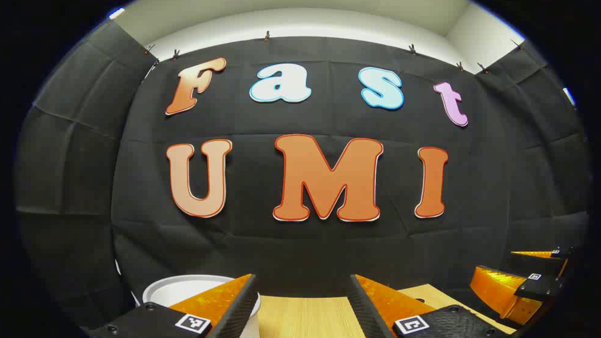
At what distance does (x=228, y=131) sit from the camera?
55.0 cm

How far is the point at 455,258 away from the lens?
0.482 metres

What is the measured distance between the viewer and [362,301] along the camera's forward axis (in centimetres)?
8.2

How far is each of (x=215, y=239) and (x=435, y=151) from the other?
0.789 m

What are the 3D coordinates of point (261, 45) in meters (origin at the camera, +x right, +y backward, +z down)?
(-0.154, -0.610, -0.572)

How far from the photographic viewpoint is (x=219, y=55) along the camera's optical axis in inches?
24.14

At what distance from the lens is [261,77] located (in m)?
0.578

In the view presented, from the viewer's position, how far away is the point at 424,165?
0.531 m

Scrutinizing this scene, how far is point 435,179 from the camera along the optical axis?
1.722 ft

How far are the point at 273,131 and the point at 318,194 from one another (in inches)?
9.55

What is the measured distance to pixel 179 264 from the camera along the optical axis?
492 mm

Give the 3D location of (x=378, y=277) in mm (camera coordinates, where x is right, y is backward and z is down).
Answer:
(254, -490, 392)

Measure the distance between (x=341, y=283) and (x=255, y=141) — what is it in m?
0.563

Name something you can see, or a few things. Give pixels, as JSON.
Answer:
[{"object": "wooden table", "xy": [302, 325]}]

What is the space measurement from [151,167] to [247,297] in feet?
2.232
